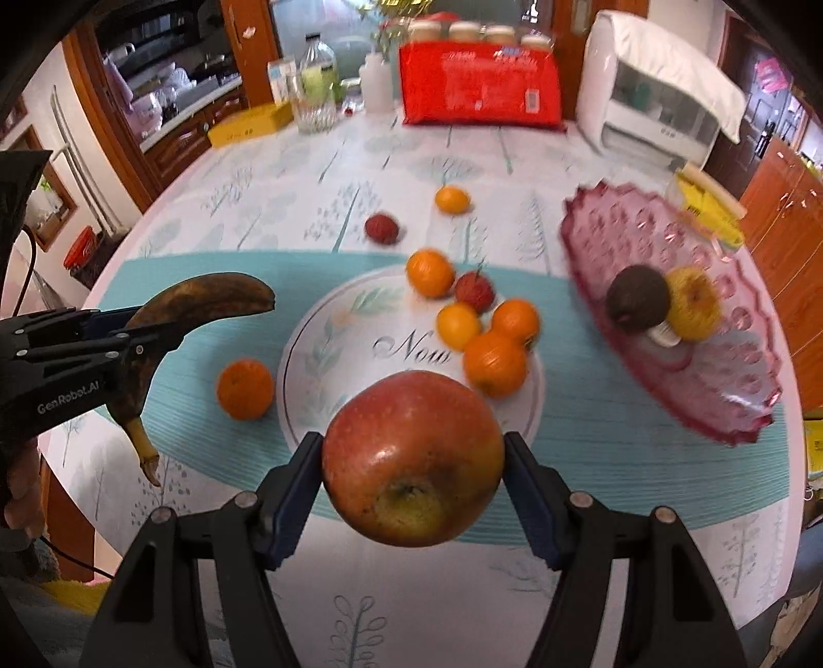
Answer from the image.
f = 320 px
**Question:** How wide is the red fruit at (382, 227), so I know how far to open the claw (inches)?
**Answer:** 1.4

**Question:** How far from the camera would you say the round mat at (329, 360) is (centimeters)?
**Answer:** 23.7

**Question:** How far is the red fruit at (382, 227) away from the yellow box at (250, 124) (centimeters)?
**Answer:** 49.8

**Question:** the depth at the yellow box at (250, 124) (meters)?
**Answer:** 0.448

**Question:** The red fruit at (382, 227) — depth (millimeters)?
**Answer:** 271

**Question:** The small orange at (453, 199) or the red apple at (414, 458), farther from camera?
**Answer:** small orange

